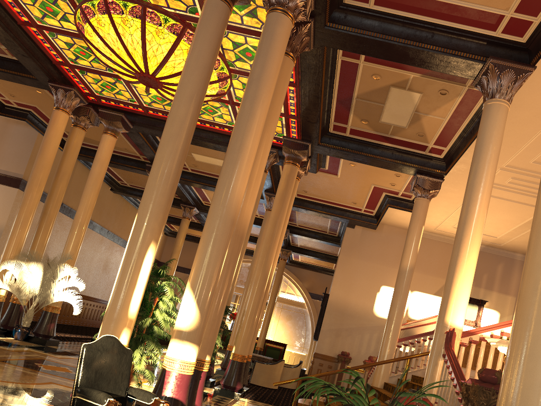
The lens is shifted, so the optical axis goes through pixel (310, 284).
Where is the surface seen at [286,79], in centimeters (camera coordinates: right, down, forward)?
(-33, -295, 660)

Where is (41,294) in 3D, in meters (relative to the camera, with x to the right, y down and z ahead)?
(-6.09, 0.21, 10.55)

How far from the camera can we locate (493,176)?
6372mm

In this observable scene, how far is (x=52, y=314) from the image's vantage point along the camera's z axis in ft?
35.7

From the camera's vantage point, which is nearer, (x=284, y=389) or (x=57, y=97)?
(x=57, y=97)

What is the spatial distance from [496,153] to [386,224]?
32.9ft

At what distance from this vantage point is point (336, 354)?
1580cm

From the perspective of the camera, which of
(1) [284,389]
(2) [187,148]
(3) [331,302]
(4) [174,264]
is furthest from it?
(4) [174,264]

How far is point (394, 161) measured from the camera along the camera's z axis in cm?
1044

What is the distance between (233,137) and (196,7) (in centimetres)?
331

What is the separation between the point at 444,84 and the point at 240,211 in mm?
4263

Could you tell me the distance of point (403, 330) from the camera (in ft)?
50.0

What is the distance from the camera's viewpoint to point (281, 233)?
11156mm

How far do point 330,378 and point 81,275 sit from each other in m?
11.4

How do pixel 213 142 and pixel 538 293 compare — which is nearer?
pixel 538 293

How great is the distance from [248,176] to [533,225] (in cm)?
410

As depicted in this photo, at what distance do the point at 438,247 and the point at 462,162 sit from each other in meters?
5.86

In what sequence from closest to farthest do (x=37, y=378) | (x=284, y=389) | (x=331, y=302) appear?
(x=37, y=378) < (x=284, y=389) < (x=331, y=302)

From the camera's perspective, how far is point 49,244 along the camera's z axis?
53.9ft

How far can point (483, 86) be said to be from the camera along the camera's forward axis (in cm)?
673

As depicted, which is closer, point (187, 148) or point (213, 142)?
point (187, 148)

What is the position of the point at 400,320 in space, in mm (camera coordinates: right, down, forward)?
(2117, 804, 10341)

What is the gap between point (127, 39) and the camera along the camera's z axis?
7.95 meters
